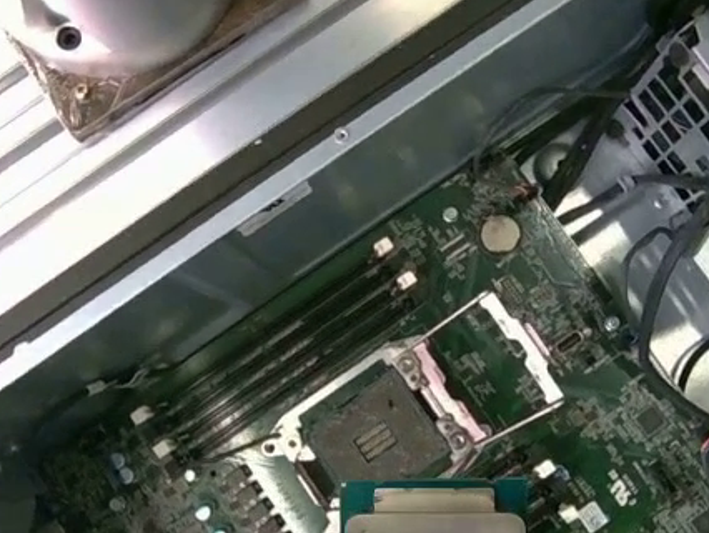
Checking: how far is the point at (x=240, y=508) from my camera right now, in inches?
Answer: roughly 13.0 in
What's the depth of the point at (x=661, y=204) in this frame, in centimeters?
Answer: roughly 35.0 cm
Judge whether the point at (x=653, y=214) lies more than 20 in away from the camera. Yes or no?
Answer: no
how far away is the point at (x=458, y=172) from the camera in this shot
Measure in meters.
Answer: roughly 0.350 m
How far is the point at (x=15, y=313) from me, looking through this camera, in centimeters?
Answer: roughly 20.2 cm
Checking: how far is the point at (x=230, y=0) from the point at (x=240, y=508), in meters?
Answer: roughly 0.278 m
